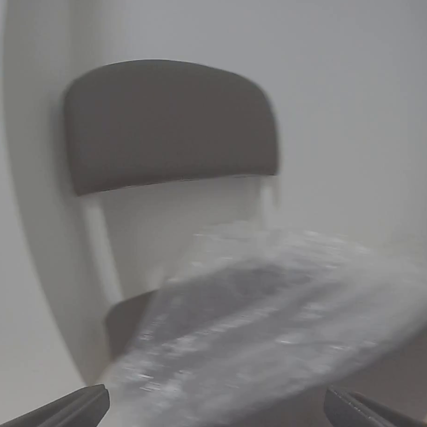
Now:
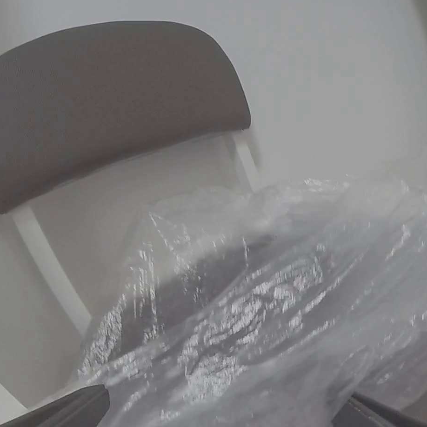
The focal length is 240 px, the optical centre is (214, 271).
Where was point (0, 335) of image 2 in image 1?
[61, 289]
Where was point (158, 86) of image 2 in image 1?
[216, 131]
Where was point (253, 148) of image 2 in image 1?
[276, 191]
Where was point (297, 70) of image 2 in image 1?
[327, 133]
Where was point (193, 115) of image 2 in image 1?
[236, 159]
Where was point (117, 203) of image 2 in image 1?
[158, 209]
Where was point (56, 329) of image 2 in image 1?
[93, 296]
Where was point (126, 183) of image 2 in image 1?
[170, 195]
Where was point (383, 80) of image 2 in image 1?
[400, 153]
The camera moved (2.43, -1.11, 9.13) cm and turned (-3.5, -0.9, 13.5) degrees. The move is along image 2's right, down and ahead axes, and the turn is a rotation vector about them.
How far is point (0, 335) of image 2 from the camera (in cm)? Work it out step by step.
Match in image 1: (61, 289)
Lens distortion: too large to triangulate
Depth by eye ≈ 16.6 cm
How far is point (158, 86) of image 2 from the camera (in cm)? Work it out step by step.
Match in image 1: (216, 131)
Lens distortion: too large to triangulate
Depth by eye ≈ 25.8 cm
